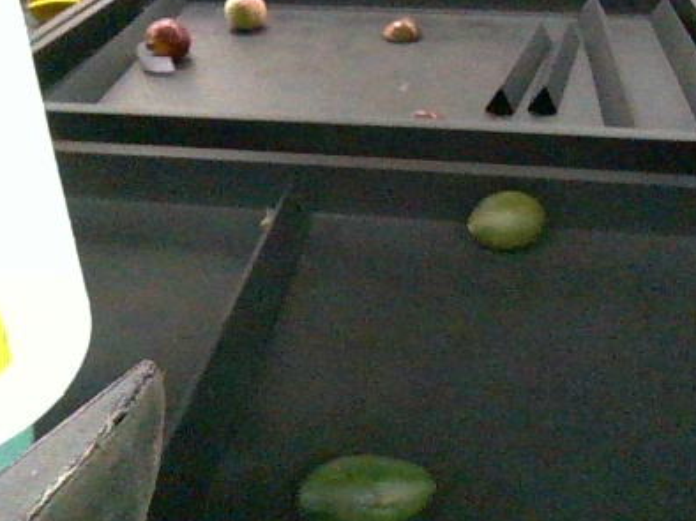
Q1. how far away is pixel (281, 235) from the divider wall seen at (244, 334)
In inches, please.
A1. Somewhere around 6.3in.

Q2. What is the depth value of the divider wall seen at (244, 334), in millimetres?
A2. Close to 684mm.

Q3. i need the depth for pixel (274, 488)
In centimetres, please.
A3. It's 57.9cm away.

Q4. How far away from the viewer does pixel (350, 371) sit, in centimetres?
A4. Roughly 68.4cm from the viewpoint.

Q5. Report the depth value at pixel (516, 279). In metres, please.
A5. I'd say 0.777m.

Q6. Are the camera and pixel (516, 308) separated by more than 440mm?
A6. Yes

